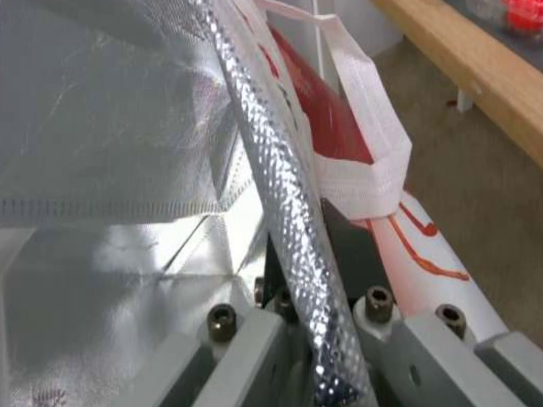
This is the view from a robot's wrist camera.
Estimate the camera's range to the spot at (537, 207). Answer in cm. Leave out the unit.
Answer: 91.6
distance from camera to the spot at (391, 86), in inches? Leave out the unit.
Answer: 53.4
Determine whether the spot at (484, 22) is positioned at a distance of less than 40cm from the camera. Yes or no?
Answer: yes
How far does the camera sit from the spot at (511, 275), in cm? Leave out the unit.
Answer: 85.1
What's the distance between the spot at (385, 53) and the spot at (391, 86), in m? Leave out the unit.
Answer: 0.181
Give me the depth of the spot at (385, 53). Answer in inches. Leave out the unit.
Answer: 57.8
